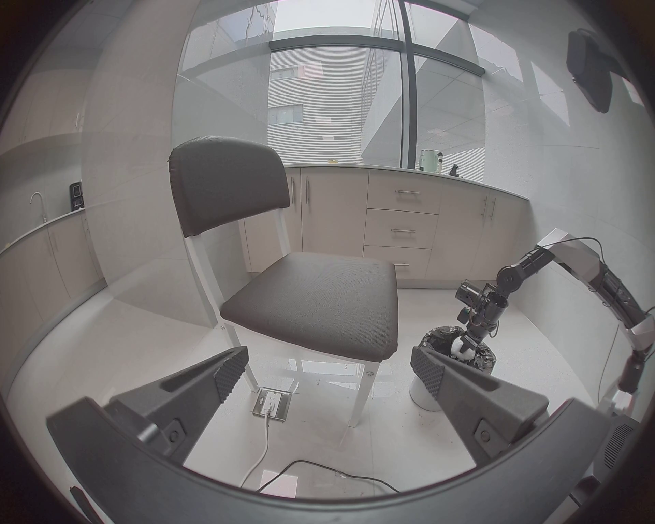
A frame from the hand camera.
Prompt: what is distance of the spot at <307, 145> to the camera
A. 1.283 meters
B. 0.617 meters
Response: A

Prompt: Could you estimate how far the spot at <439, 250> is from the camera?
A. 1.961 meters
B. 1.026 meters
Response: B

Prompt: In the actual world, the spot at <381, 297> is how far from the spot at <439, 250>?
A. 0.905 meters
B. 0.645 meters
Response: A

Prompt: Depth of the spot at <403, 227> from the viewer?
A. 1.498 meters
B. 0.427 meters
C. 0.649 meters
D. 0.986 meters
Response: D

Prompt: Quick one: depth of the spot at <332, 359>?
A. 0.391 meters
B. 0.217 meters
C. 0.707 meters
Response: C

Prompt: The spot at <268, 302> or the spot at <419, 156>: which one is farther away from the camera?
A. the spot at <419, 156>
B. the spot at <268, 302>
Response: A

Prompt: How far is the spot at <268, 302> from the spot at <332, 359>?
A. 0.181 meters
B. 0.357 meters
C. 0.254 meters
D. 0.502 meters
Response: D

